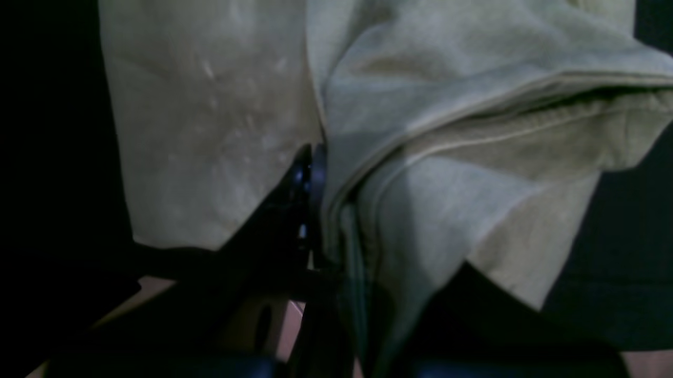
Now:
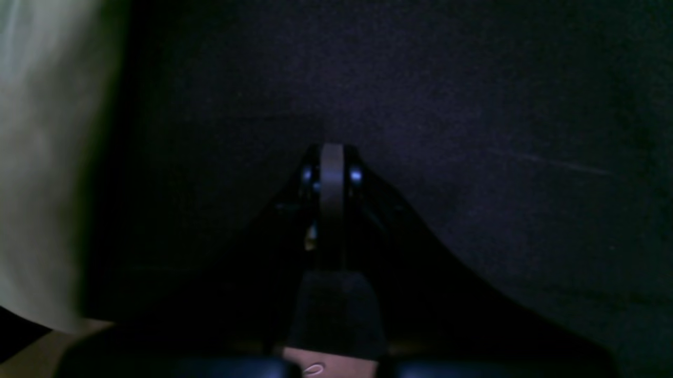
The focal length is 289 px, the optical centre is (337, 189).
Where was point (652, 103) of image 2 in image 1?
out of view
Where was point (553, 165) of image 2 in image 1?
out of view
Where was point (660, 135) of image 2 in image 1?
out of view
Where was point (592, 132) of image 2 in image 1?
out of view
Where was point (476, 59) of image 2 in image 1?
out of view
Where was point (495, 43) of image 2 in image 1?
out of view
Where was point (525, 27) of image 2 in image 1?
out of view
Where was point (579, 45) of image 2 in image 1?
out of view
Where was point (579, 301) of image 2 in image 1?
out of view
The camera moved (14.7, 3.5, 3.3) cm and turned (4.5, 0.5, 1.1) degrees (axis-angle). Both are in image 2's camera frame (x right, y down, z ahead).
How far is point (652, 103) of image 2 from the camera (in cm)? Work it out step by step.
In image 1: out of view, so can't triangulate
Estimated depth: about 11.6 cm
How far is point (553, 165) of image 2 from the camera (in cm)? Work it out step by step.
In image 1: out of view, so can't triangulate
Estimated depth: about 12.5 cm
